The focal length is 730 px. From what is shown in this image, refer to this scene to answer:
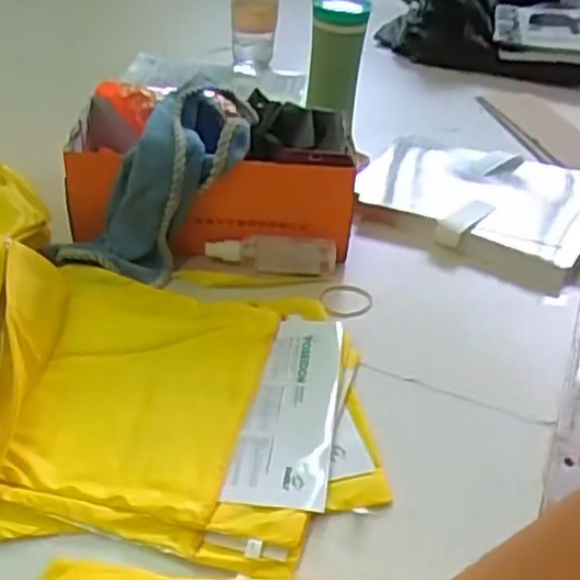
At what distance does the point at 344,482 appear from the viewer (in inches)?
22.36

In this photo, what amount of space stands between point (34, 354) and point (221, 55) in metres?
0.889

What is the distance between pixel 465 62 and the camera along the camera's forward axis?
154.9 cm

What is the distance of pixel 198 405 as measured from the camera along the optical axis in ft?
2.017

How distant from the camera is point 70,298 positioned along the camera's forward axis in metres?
0.710

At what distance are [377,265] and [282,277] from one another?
124 millimetres

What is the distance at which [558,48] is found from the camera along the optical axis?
163.1 cm

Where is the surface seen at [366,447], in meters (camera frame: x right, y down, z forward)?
(0.063, 0.131, 0.603)

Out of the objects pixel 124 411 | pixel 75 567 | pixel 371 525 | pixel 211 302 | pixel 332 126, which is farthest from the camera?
pixel 332 126

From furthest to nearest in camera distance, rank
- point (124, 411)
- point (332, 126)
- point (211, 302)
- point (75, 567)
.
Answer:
point (332, 126)
point (211, 302)
point (124, 411)
point (75, 567)

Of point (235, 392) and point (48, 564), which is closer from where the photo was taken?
point (48, 564)

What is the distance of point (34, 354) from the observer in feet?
2.053

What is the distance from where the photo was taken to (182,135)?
73.6 centimetres

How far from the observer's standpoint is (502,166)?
1.071 m

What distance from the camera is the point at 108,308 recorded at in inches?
28.19

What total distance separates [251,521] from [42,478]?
0.165 m

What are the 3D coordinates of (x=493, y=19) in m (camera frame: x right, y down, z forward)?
(0.473, -0.625, 1.772)

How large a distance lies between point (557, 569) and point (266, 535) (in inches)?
9.00

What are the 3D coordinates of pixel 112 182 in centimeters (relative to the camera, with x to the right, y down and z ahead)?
(-18.4, -11.0, 77.0)

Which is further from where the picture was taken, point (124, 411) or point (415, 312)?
point (415, 312)

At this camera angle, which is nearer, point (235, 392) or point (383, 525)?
point (383, 525)

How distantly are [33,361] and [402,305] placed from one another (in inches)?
15.12

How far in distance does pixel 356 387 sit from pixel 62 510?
274 mm
